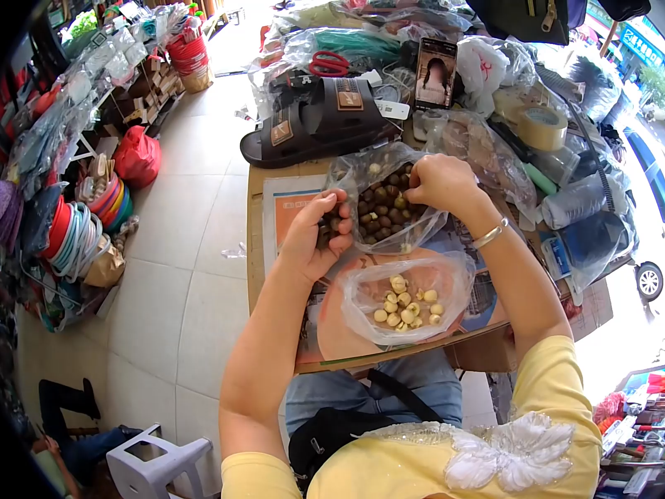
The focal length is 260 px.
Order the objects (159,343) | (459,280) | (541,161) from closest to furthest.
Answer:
(459,280) → (541,161) → (159,343)

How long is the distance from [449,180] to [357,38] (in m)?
0.415

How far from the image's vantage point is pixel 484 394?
87.5 cm

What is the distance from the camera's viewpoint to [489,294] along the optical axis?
0.318 m

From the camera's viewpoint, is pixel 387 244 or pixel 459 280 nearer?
pixel 459 280

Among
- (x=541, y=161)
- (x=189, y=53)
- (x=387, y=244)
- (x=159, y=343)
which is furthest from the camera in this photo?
(x=189, y=53)

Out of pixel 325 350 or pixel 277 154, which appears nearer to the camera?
pixel 325 350

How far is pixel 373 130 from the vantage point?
38.4 centimetres

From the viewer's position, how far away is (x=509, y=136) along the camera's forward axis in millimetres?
378

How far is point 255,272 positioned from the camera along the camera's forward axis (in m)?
0.366

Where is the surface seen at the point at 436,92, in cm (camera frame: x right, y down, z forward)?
(19.1, -30.0, 38.8)

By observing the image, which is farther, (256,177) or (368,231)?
(256,177)

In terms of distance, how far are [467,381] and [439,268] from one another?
0.958m

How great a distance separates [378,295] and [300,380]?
32.2 centimetres

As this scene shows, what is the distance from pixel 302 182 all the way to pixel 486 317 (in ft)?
1.132

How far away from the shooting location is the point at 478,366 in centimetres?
59.0

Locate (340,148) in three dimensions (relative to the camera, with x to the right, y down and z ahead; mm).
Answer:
(11, -165, 395)

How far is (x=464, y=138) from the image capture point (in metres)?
0.362

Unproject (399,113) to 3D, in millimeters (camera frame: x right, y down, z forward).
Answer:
(103, -217, 355)

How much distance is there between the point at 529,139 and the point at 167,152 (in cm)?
198.3

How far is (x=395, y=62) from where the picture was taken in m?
0.461

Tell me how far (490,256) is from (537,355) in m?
0.139

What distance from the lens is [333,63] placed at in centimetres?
40.2
